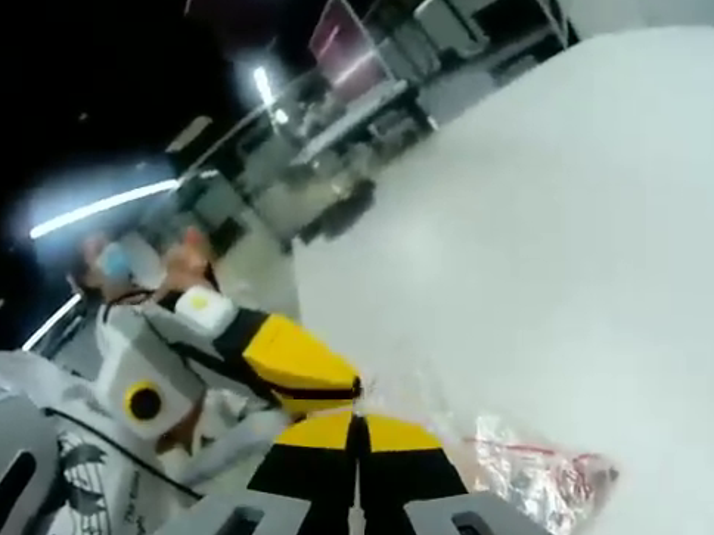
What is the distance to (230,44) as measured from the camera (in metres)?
0.66

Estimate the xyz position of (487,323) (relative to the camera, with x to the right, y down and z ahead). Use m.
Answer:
(0.080, 0.034, 0.178)

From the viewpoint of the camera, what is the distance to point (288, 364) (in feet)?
0.45

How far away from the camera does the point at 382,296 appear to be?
0.899ft

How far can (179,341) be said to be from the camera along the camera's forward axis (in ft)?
0.52

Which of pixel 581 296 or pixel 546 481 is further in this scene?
pixel 581 296

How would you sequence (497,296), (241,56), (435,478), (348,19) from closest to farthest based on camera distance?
(435,478) < (497,296) < (348,19) < (241,56)

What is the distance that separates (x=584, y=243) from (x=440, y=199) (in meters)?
0.20

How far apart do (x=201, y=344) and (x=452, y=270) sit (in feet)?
0.62

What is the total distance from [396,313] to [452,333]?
0.06m

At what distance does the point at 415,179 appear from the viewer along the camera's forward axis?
0.47m

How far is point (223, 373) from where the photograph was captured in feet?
0.53

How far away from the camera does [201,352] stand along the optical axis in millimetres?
157

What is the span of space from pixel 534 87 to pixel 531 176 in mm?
398

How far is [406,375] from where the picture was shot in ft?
0.61

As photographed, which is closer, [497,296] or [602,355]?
[602,355]

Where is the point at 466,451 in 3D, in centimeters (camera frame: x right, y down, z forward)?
(5.3, 8.7, 12.3)

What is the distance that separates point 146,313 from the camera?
0.516ft

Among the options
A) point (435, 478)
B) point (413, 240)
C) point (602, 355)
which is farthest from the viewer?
point (413, 240)

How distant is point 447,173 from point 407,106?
401mm

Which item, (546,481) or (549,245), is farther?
(549,245)

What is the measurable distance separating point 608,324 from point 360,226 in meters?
0.36

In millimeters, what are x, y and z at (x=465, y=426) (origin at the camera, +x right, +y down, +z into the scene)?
(54, 79, 134)
